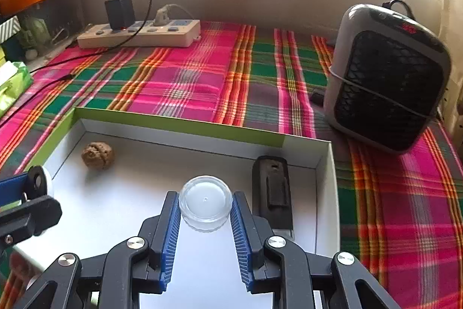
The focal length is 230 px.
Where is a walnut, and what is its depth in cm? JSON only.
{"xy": [98, 155], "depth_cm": 18.0}
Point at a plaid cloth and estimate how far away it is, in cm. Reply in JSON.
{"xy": [167, 77], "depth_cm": 29.3}
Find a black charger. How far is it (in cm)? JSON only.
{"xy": [119, 11], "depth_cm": 36.1}
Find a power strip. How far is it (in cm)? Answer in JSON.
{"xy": [139, 35], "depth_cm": 36.4}
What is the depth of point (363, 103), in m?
0.169
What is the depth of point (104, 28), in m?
0.415
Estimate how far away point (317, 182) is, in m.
0.169
